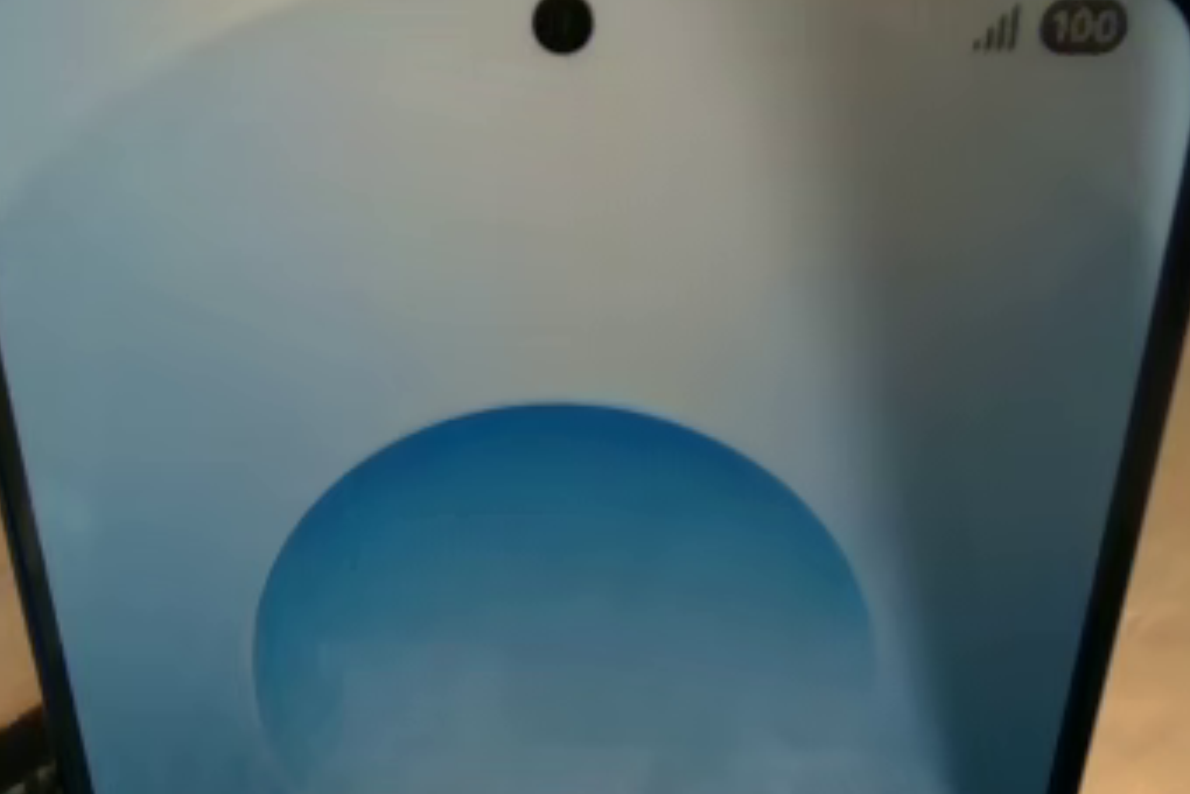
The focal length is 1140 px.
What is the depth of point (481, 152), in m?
0.07
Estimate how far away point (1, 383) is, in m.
0.07
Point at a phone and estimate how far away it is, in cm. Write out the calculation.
Location: (579, 274)
Opposite edges: (1, 505), (1142, 505)
Size in the image = 1142 - 1 = 1141 px
Real size ≈ 7.3 cm
Distance = focal length · real size / size in the image = 1140 · 7.3 / 1141 = 7.3 cm
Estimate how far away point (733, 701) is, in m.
0.08
